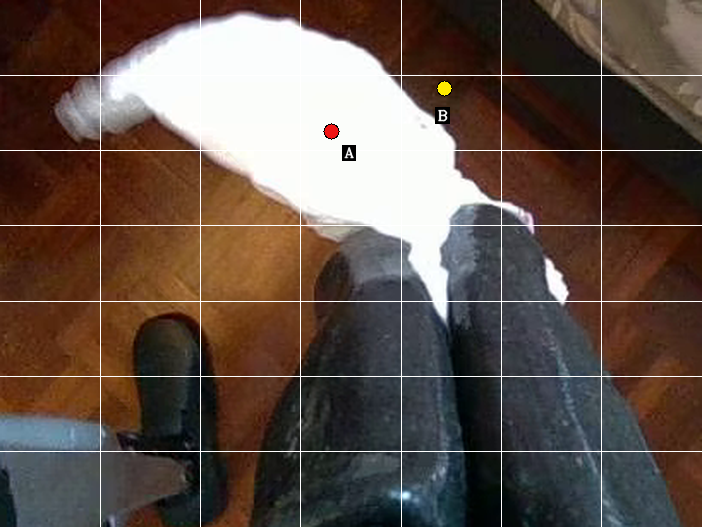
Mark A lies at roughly 9.8 cm from the camera.
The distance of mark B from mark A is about 58.8 cm.
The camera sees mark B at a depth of 65.9 cm.
